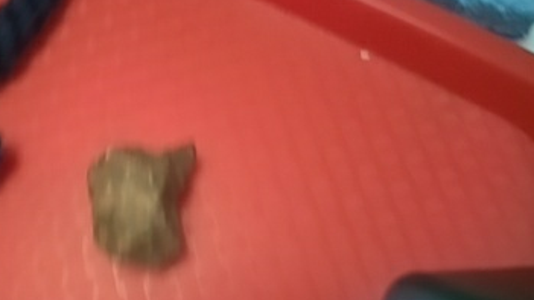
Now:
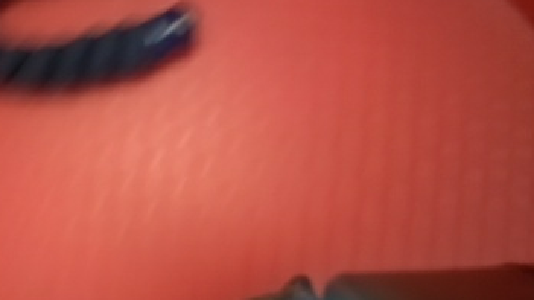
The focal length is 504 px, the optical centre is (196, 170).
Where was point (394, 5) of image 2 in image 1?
[189, 58]
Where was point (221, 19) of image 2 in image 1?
[37, 131]
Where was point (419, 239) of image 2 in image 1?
[296, 262]
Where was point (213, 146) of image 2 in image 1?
[67, 251]
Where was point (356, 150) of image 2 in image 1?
[203, 200]
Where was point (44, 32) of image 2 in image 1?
out of view
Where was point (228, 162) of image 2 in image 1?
[86, 260]
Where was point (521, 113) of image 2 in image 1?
[343, 106]
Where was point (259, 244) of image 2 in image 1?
out of view
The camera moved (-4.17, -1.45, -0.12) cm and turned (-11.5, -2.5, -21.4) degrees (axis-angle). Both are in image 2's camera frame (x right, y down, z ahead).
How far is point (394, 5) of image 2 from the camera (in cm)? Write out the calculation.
Same point in image 1: (189, 58)
Lens distortion: small
Without the rotation = (189, 58) rotated by (11.5, 2.5, 21.4) degrees = (275, -43)
Disparity in x = 275 − 394 = -119 px
Pixels from centre = 275 − 196 = 79 px
Depth = (focal length × move right − pixels from centre × move ahead) / disparity = (504 × (-4.17) − 79 × (-0.12)) / (-119) = (-2101.68 − (-9.48)) / (-119) = -2092.2 / (-119) = 17.6 cm
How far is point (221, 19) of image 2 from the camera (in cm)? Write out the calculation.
Same point in image 1: (37, 131)
Lens distortion: small
Without the rotation = (37, 131) rotated by (11.5, 2.5, 21.4) degrees = (99, -25)
Disparity in x = 99 − 221 = -122 px
Pixels from centre = 99 − 196 = -97 px
Depth = (focal length × move right − pixels from centre × move ahead) / disparity = (504 × (-4.17) − (-97) × (-0.12)) / (-122) = (-2101.68 − 11.64) / (-122) = -2113.32 / (-122) = 17.3 cm
